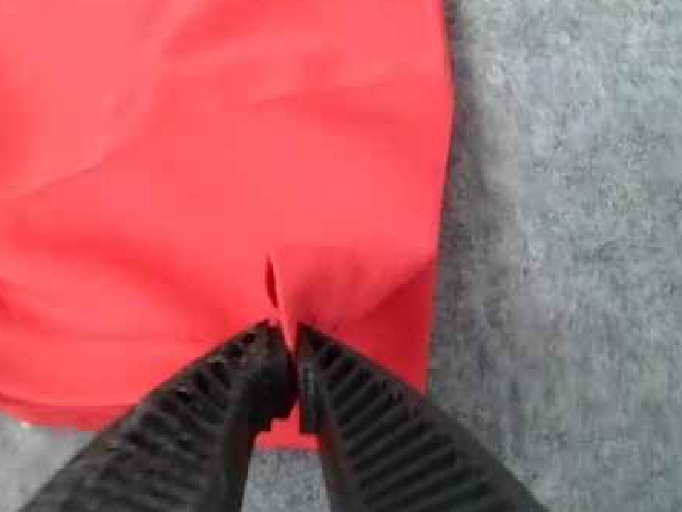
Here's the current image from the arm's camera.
How far away does point (x=506, y=304) sit from the point where this was shot? I need it in cm. Roughly is fine.
20 centimeters.
Please tell me the depth of point (x=471, y=483) as seen from the camera. I need it in cm. Roughly is fine.
9 centimeters.
Estimate the distance between the camera and point (x=632, y=92). I need it in cm. Roughly is fine.
22 centimeters.
Give me the range from the camera to point (x=638, y=189). I need it in cm. Roughly is fine.
21 centimeters.
Can you tell how far point (x=564, y=46) is from the camera? I need it in cm. Roughly is fine.
22 centimeters.
How far is point (x=624, y=173) from me, looking through this camera? I need it in cm. Roughly is fine.
21 centimeters.
Point (x=322, y=26) — depth? I need it in cm. Roughly is fine.
21 centimeters.
